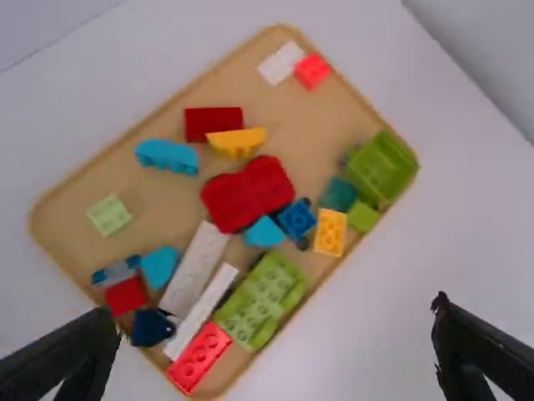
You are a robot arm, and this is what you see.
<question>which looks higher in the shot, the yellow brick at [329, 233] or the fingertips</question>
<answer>The yellow brick at [329, 233] is higher in the shot.</answer>
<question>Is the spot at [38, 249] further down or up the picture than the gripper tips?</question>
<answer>The spot at [38, 249] is further up in the picture.</answer>
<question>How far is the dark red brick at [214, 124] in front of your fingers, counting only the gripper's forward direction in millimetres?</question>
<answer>I'd say 285 millimetres.</answer>
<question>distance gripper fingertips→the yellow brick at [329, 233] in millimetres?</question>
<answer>270 millimetres in a straight line.</answer>
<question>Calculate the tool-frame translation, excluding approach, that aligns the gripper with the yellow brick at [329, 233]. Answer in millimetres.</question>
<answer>Move 61 millimetres to the right and 114 millimetres down.</answer>
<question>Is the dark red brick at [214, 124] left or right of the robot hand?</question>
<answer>Looks like left.</answer>
